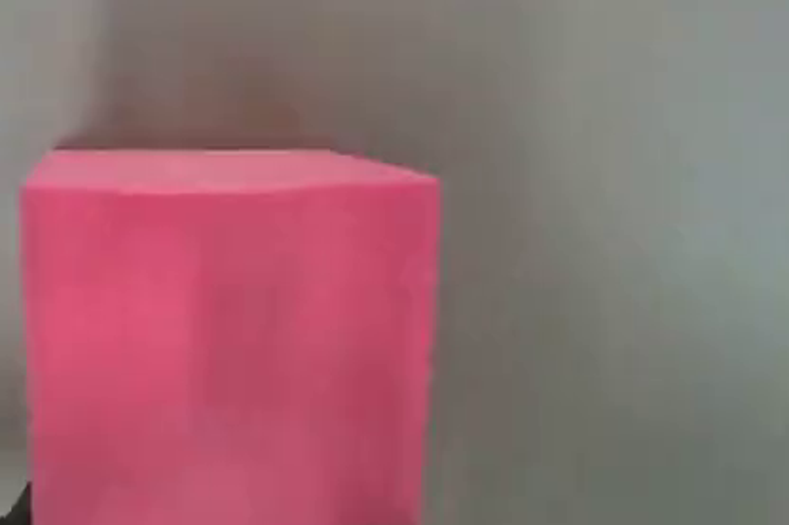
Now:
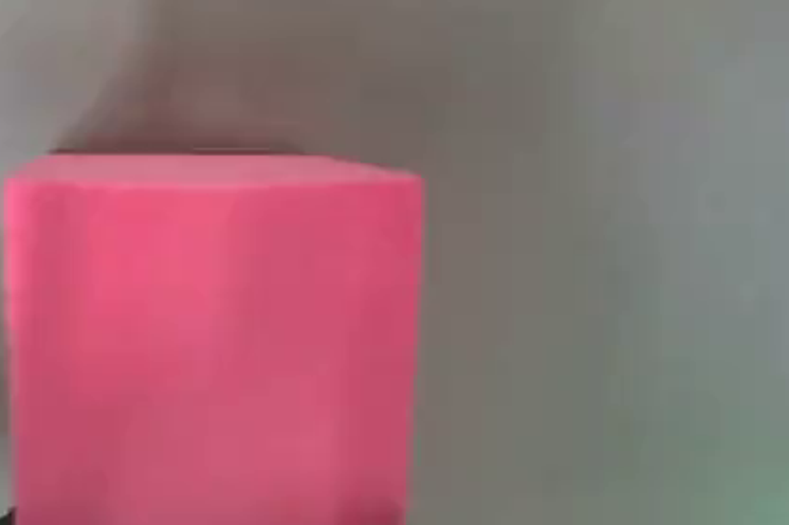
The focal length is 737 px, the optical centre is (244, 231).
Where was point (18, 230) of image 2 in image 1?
moved
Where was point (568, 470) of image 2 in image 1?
[743, 65]
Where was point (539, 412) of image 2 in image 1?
out of view
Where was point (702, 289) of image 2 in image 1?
out of view
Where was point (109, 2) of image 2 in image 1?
out of view
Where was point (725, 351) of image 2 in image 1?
out of view
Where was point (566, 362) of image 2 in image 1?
out of view
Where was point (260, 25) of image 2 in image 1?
out of view
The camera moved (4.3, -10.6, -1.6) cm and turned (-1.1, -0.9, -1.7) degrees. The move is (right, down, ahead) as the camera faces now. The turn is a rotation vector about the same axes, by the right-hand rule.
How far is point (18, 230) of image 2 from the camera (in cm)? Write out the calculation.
Match in image 1: it moved, so can't triangulate
Depth by eye ≈ 9.5 cm
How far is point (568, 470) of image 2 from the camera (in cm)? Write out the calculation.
Match in image 1: (743, 65)
Lens distortion: small
With the camera's turn undone = (743, 65) rotated by (1.1, 0.9, 1.7) degrees = (767, 63)
Shift in y = 63 - 470 = -407 px
Pixels from centre = 63 - 231 = -168 px
Depth = (focal length * move down - pixels from centre * move ahead) / shift = (737 * (-10.6) - (-168) * (-1.6)) / (-407) = (-7812.2 - 268.8) / (-407) = -8081 / (-407) = 19.9 cm
